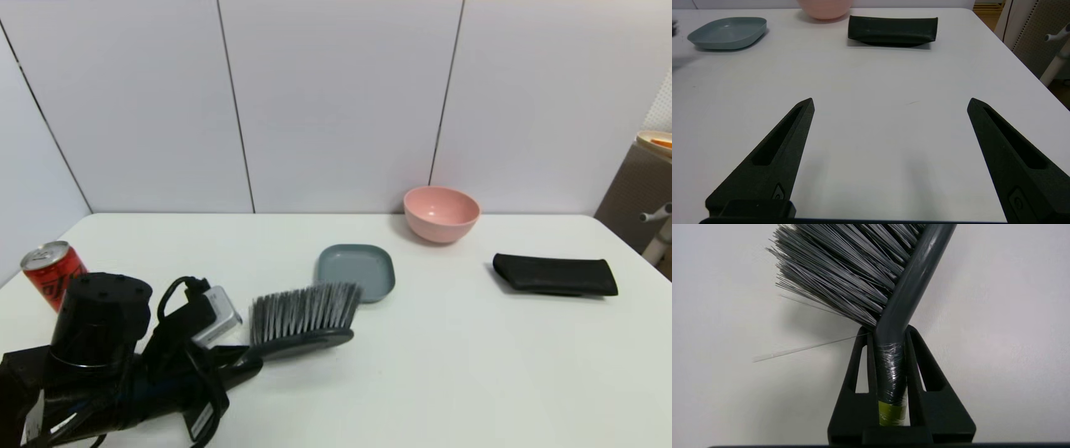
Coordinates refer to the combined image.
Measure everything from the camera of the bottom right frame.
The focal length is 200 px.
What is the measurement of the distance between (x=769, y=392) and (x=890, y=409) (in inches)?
4.49

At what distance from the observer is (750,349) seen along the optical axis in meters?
0.18

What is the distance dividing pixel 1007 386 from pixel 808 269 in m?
0.15

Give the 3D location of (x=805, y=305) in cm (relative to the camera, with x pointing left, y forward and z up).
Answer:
(6.2, 17.8, 3.0)

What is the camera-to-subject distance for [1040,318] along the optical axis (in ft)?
0.48

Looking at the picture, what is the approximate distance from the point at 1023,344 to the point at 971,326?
0.125ft

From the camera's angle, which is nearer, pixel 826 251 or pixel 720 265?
pixel 826 251

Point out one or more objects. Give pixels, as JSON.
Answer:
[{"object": "brush", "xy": [858, 271]}]

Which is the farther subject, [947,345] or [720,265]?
[720,265]

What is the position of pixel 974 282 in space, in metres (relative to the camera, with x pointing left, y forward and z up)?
(-0.081, 0.161, 0.045)

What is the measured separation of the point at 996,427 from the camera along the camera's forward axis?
0.14 meters

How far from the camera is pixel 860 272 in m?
0.11

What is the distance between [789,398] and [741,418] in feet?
0.14

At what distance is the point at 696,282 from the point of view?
20.2 centimetres

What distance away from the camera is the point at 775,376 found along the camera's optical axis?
167mm

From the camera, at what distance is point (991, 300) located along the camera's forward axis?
0.511 ft

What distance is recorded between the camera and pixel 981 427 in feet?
0.45

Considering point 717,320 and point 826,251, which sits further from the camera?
point 717,320
